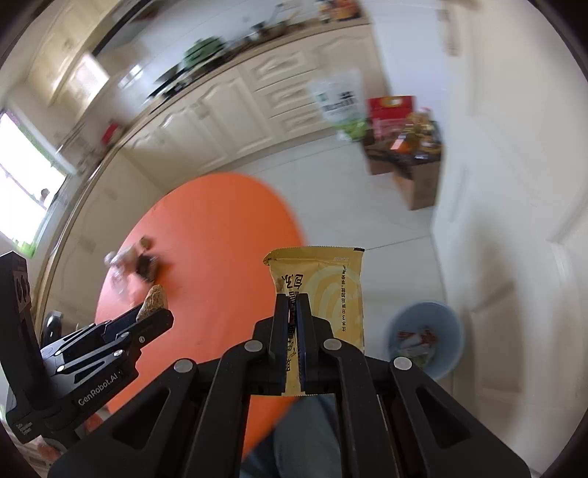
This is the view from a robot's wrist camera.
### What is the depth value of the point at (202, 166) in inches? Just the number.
71.2

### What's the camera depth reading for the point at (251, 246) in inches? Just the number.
12.3

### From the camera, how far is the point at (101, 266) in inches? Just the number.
51.3

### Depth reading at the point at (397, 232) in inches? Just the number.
40.3

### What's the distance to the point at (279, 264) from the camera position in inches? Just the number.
5.4

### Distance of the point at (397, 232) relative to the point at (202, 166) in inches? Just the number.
64.4

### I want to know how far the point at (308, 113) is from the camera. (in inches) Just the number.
54.7

